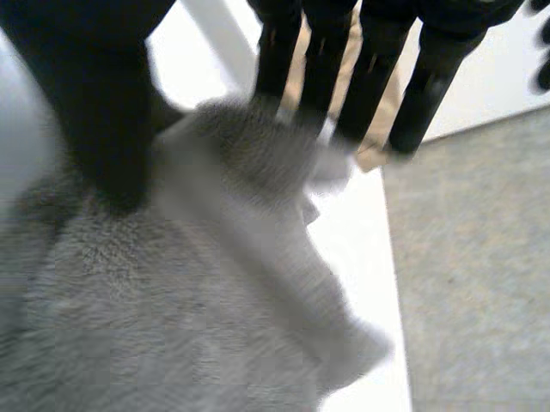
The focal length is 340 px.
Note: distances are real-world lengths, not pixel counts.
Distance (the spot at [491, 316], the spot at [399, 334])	15 centimetres
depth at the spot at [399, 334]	60 centimetres
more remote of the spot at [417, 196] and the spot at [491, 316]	The spot at [417, 196]
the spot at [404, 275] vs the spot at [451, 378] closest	The spot at [451, 378]
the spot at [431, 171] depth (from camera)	78 centimetres
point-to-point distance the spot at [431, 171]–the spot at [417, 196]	7 centimetres
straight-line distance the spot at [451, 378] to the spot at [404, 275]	20 centimetres
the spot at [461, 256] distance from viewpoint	65 centimetres
